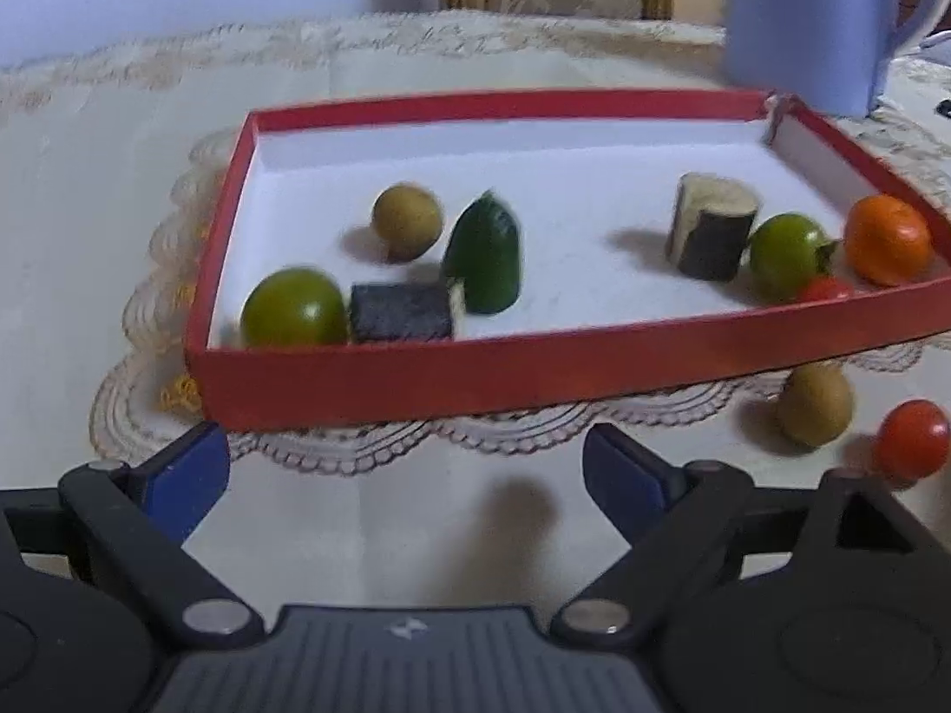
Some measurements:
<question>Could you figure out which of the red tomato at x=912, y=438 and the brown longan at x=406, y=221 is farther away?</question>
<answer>brown longan</answer>
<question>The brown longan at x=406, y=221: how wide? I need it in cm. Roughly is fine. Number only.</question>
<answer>3</answer>
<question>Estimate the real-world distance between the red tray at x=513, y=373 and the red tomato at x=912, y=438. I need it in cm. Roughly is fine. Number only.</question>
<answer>13</answer>
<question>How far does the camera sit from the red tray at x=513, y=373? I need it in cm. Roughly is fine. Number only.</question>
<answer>18</answer>
